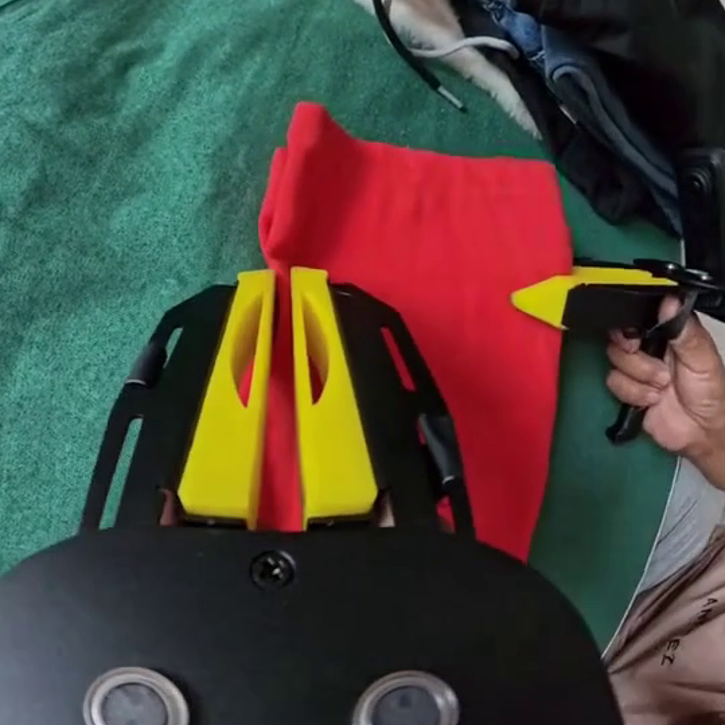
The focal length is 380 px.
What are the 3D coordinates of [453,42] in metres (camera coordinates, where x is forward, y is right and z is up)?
(0.226, 0.086, 0.241)

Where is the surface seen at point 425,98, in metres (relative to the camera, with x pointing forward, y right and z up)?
(0.232, 0.055, 0.186)

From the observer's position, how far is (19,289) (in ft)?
0.451

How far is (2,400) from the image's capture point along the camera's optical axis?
0.136 metres

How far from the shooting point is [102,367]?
0.517ft

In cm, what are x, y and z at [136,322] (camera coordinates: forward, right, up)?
(16.3, -11.0, 1.6)

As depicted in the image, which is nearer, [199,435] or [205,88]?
[199,435]

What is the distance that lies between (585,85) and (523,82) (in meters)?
0.070

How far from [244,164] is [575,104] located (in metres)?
0.254

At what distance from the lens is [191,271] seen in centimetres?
17.3

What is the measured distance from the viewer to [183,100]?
6.61 inches

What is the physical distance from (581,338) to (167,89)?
13.50 inches

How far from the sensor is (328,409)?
8.3 cm

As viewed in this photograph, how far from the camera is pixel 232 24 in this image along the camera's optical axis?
0.175m

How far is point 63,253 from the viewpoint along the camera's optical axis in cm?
14.7

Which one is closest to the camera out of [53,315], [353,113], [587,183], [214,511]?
[214,511]

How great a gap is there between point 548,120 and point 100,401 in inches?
14.90

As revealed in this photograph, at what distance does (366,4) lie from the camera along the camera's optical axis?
8.20 inches

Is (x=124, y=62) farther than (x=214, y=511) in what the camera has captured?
Yes

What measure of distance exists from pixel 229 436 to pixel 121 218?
0.513 feet

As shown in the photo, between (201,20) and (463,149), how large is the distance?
0.210 m

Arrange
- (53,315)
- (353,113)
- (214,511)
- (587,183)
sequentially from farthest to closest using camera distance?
(587,183)
(353,113)
(53,315)
(214,511)

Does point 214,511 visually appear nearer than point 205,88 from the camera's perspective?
Yes
